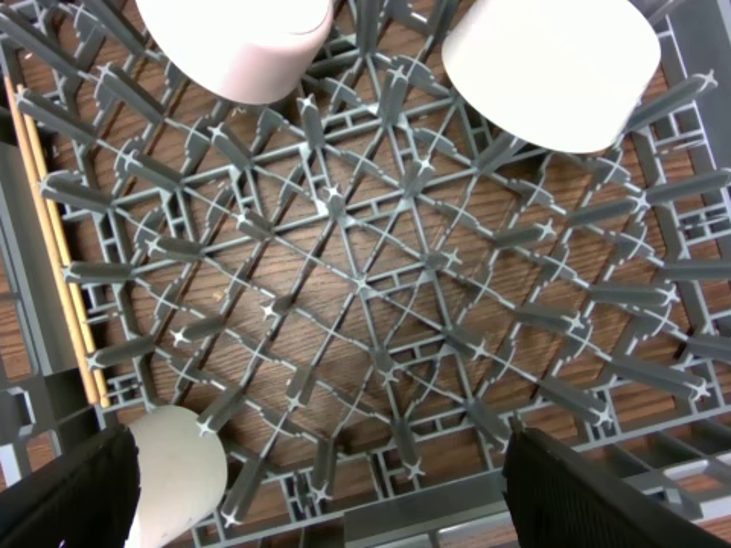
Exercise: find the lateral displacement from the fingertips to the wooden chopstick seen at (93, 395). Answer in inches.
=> Left by 6.4 inches.
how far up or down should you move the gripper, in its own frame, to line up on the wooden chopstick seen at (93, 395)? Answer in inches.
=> Down by 6.0 inches.
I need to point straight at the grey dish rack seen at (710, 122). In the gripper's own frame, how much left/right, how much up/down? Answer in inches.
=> Right by 10.2 inches; up by 1.0 inches.
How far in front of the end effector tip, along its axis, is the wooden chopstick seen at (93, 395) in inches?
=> 8.2 inches.
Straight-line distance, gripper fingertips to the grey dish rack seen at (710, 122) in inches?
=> 14.7 inches.
